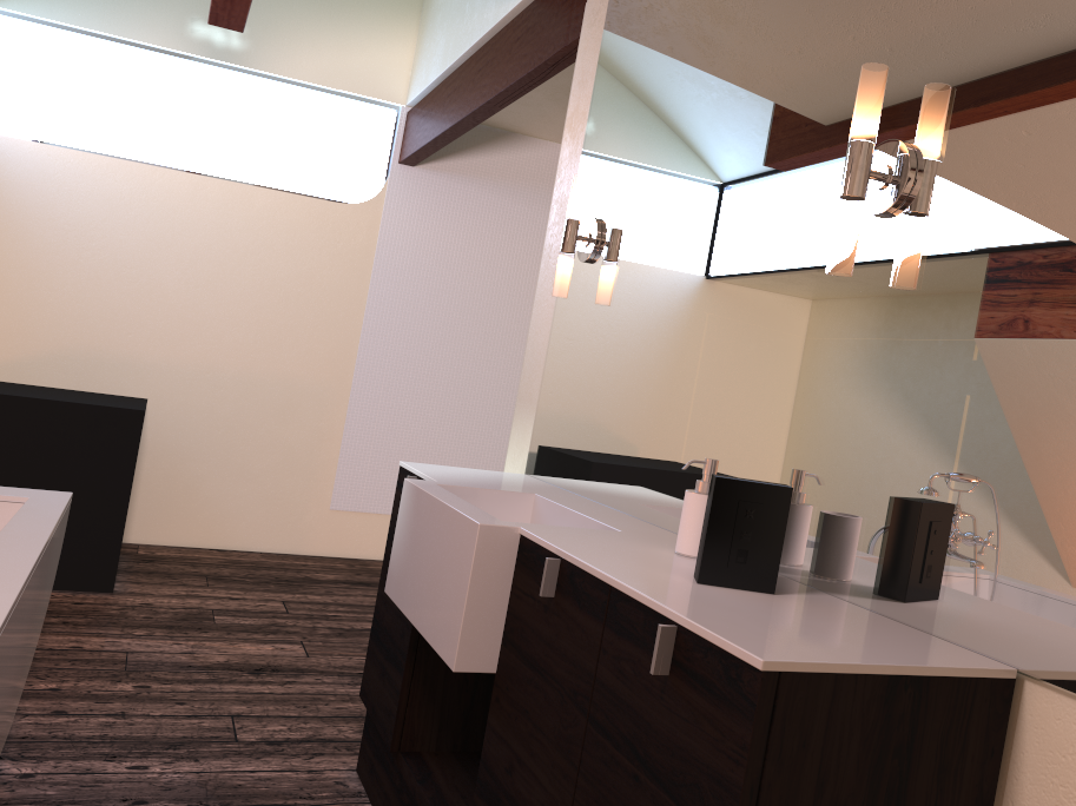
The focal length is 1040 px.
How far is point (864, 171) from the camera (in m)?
1.60
